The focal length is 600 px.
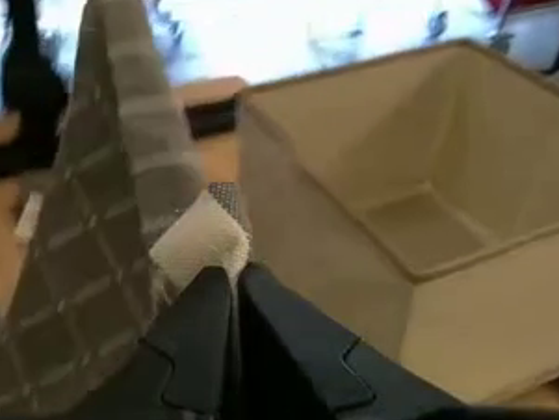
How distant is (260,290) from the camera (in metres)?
0.09

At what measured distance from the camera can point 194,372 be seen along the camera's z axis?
65 mm

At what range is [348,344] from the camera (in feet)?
0.25

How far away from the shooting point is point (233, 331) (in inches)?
3.36

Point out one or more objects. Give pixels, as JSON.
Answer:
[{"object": "box", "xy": [476, 209]}, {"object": "towel", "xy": [95, 209]}]

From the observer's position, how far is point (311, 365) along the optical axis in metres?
0.07

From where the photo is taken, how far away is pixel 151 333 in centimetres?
7.4
